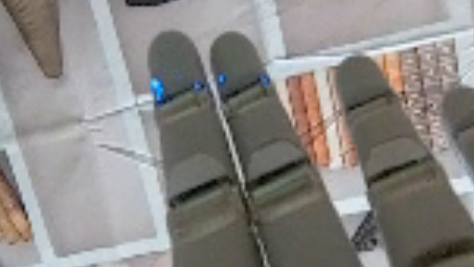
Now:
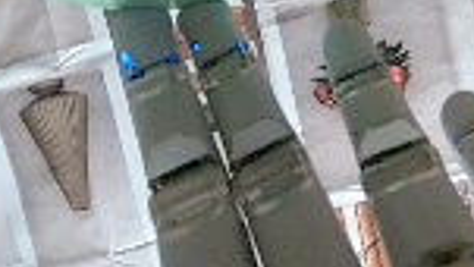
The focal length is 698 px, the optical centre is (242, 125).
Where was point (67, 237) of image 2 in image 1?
[42, 104]
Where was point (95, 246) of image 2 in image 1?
[70, 114]
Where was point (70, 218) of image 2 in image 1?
[44, 85]
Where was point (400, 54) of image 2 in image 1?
out of view
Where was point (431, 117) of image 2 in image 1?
out of view
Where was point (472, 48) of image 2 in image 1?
out of view
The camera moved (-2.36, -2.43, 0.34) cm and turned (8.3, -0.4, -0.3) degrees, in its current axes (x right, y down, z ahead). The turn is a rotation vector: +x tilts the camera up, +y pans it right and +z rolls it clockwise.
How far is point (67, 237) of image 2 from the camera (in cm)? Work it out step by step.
Same point in image 1: (42, 104)
Lens distortion: small, but non-square pixels can throw off triangulation
Depth ≈ 77.7 cm
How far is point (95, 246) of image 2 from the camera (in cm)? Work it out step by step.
Same point in image 1: (70, 114)
Lens distortion: small, but non-square pixels can throw off triangulation
Depth ≈ 77.4 cm
